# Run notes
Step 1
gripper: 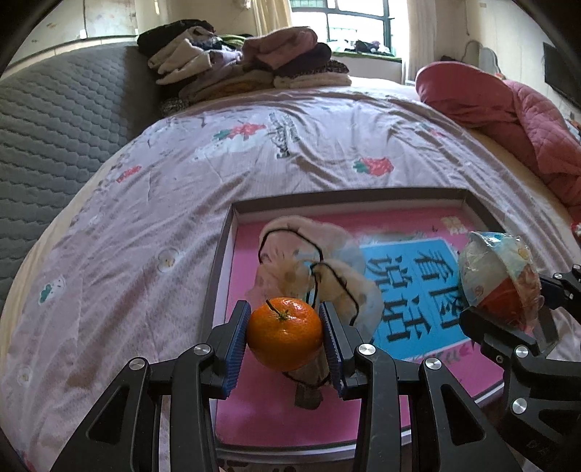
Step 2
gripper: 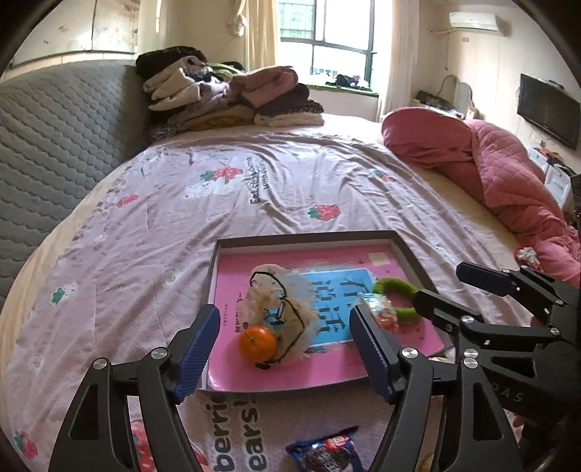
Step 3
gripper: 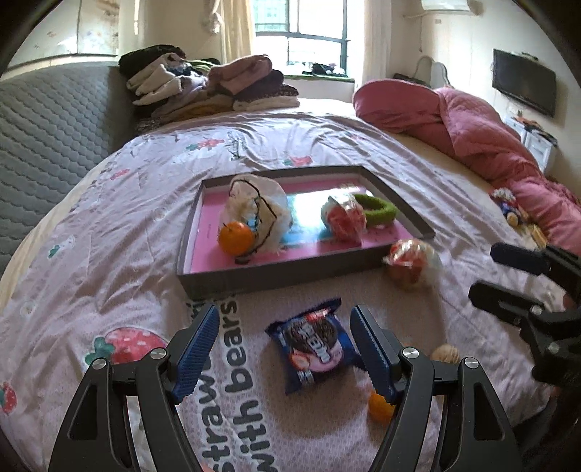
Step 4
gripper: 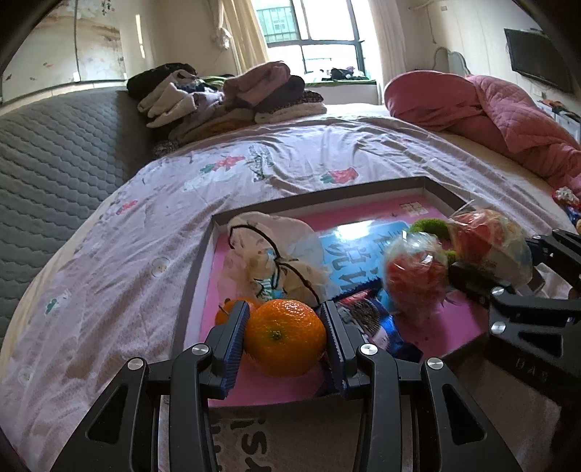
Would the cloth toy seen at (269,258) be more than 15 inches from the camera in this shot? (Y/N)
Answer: N
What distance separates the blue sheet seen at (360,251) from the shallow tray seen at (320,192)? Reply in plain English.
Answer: The direct distance between the blue sheet seen at (360,251) and the shallow tray seen at (320,192) works out to 3.9 inches.
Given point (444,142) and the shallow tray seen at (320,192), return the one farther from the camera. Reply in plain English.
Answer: Of point (444,142) and the shallow tray seen at (320,192), the one sitting further away is point (444,142).
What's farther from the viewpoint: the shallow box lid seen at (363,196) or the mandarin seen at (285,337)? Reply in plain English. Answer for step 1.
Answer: Between the shallow box lid seen at (363,196) and the mandarin seen at (285,337), the more distant from the lens is the shallow box lid.
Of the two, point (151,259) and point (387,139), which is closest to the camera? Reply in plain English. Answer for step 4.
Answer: Measured from the camera, the closer of point (151,259) and point (387,139) is point (151,259).
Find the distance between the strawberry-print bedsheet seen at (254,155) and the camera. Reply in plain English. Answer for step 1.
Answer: As far as I can tell, the strawberry-print bedsheet seen at (254,155) is 13.8 inches from the camera.
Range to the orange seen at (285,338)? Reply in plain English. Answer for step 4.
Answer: The depth of the orange seen at (285,338) is 3.6 inches.
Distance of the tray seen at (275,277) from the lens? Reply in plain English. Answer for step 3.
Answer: From the lens, the tray seen at (275,277) is about 8.7 inches away.
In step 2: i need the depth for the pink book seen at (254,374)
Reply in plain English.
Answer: The pink book seen at (254,374) lies at roughly 8.3 inches from the camera.
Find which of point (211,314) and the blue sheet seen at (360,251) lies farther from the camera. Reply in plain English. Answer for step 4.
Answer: Looking at point (211,314) and the blue sheet seen at (360,251), the one further back is the blue sheet seen at (360,251).
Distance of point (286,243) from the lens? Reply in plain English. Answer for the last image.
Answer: The distance from the camera to point (286,243) comes out to 6.4 inches.
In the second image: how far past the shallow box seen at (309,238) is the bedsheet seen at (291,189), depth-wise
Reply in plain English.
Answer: The bedsheet seen at (291,189) is farther from the camera than the shallow box seen at (309,238) by 6.0 inches.
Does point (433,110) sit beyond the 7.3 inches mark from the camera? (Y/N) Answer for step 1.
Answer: Y
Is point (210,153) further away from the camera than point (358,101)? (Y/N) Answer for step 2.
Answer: N
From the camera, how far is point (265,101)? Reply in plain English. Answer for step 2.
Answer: The distance from the camera to point (265,101) is 37.4 inches.
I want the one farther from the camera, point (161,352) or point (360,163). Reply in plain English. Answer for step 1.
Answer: Of point (161,352) and point (360,163), the one sitting further away is point (360,163).
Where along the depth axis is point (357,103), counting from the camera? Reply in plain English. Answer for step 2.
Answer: Along the camera's viewing axis, point (357,103) is 92.1 inches out.
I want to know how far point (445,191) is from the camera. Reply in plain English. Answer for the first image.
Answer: The depth of point (445,191) is 8.8 inches.
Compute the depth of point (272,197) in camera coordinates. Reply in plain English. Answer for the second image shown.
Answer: The distance from the camera to point (272,197) is 18.6 inches.
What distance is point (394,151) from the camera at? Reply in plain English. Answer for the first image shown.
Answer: Point (394,151) is at a depth of 13.4 inches.
